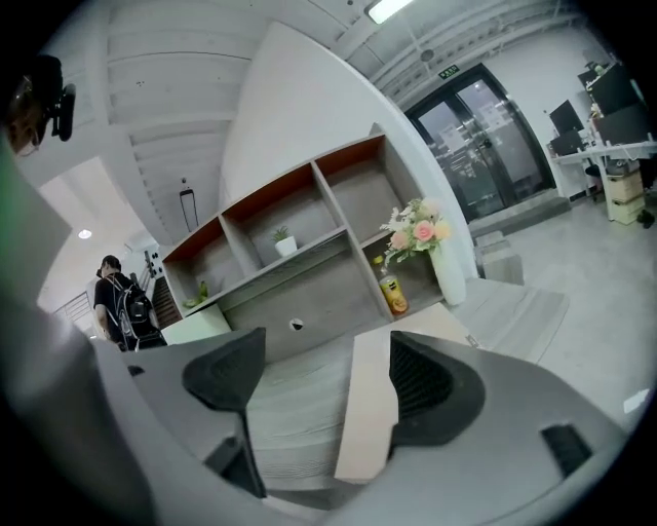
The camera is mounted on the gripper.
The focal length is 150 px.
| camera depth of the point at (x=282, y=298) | 0.54 metres. |
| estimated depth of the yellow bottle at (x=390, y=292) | 0.47 metres. |
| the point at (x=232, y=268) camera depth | 0.54 metres. |
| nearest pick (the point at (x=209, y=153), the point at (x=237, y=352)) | The point at (x=237, y=352). |
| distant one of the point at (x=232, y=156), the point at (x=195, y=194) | The point at (x=195, y=194). |
